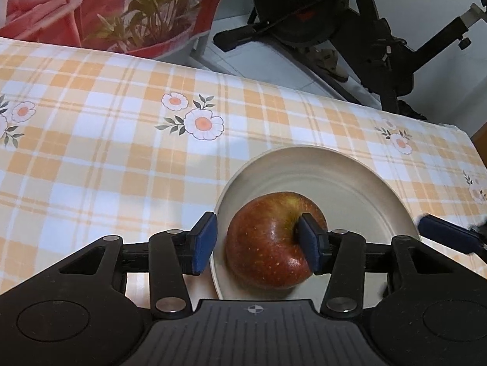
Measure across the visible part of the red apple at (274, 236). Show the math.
True span ≈ 5.8 cm
Edges: (257, 287), (290, 192)
Apparent span = √((290 - 257)² + (287 - 192)²) = 101 px
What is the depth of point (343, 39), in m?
1.10
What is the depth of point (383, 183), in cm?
26.0
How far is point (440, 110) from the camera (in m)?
1.18
